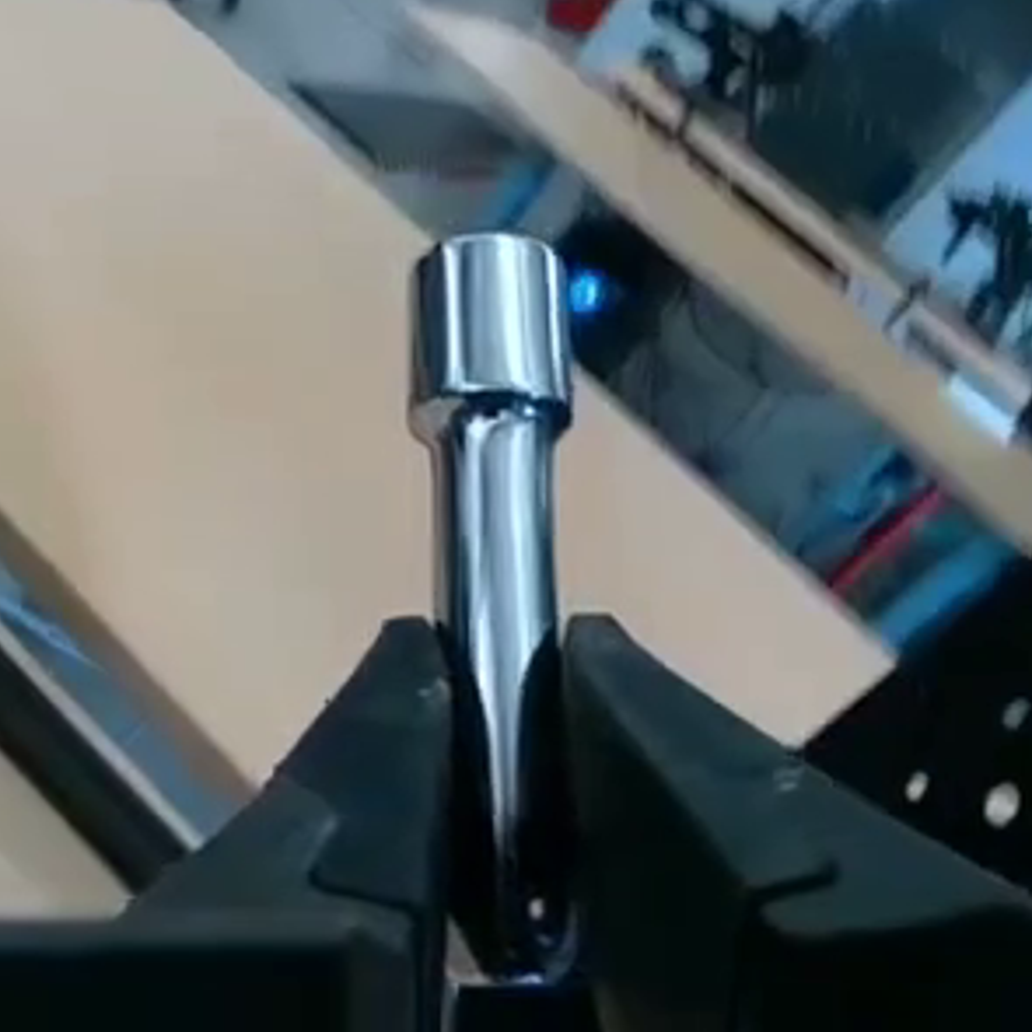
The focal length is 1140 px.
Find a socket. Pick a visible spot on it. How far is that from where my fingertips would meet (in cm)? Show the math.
Where the fingertips would meet: pixel (490, 679), depth ≈ 10.9 cm
Socket: pixel (488, 529), depth ≈ 10.6 cm
Ahead = object depth - fingertip depth = 10.6 - 10.9 = -0.3 cm
Right of the fingertips ≈ -0.1 cm
Down from the fingertips ≈ -1.4 cm
Total distance = √(ahead² + right² + down²) = √((-0.3)² + (-0.1)² + (-1.4)²) = 1.4 cm
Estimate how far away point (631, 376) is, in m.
2.70
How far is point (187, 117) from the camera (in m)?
1.07
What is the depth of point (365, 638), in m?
0.64
